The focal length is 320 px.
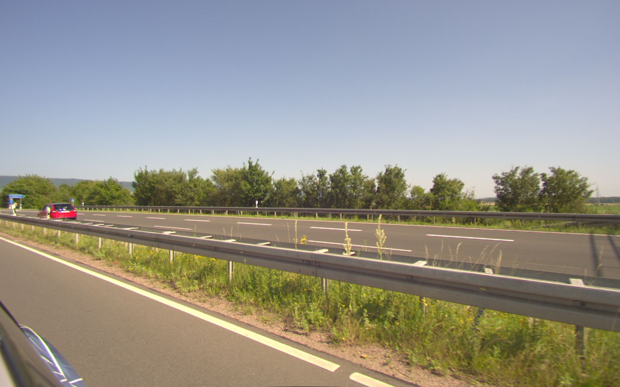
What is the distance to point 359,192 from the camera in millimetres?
24608

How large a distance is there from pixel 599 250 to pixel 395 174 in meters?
14.7

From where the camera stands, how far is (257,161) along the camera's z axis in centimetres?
3247

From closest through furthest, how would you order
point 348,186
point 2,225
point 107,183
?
point 2,225
point 348,186
point 107,183

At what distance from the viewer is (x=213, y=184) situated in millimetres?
42740

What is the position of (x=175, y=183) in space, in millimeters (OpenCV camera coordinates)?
(-16368, -1117, 40577)

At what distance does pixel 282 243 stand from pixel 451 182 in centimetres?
1558

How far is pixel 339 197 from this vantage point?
94.9 ft

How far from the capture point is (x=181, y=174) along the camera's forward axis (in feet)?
132

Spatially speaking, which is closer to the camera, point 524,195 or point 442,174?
point 524,195

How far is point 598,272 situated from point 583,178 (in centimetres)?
1567

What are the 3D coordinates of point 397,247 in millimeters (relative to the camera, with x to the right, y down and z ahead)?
(2993, 1739, 10395)

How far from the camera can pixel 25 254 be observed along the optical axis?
9.05 meters

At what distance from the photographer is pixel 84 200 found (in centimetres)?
6110

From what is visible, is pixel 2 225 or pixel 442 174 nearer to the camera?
pixel 2 225

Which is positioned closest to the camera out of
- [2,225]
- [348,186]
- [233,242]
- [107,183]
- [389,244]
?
[389,244]

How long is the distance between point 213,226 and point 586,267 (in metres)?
17.1

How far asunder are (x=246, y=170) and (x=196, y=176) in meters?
12.8

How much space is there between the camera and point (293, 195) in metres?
29.4

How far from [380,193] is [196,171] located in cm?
2679

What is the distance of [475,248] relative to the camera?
32.3 feet

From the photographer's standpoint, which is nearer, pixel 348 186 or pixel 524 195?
pixel 524 195

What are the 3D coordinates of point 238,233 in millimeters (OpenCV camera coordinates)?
(-3157, 1914, 15291)
